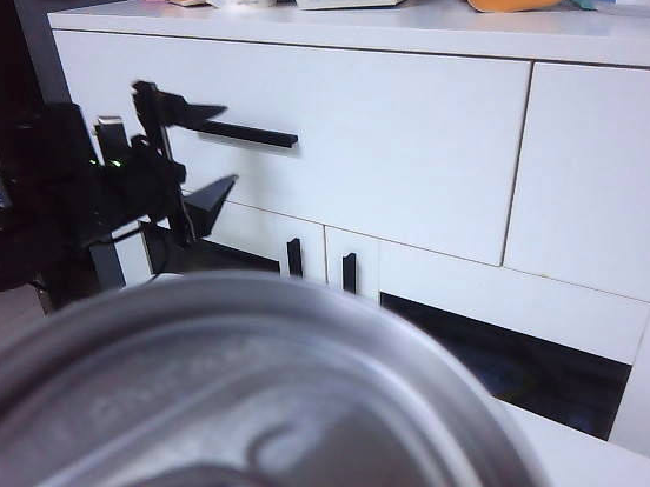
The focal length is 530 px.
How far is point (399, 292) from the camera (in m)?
0.599
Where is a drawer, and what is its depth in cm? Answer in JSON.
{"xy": [602, 208], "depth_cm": 44.0}
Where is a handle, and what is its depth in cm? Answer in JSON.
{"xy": [351, 260], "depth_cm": 60.2}
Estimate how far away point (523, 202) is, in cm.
47.3
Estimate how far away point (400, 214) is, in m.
0.547
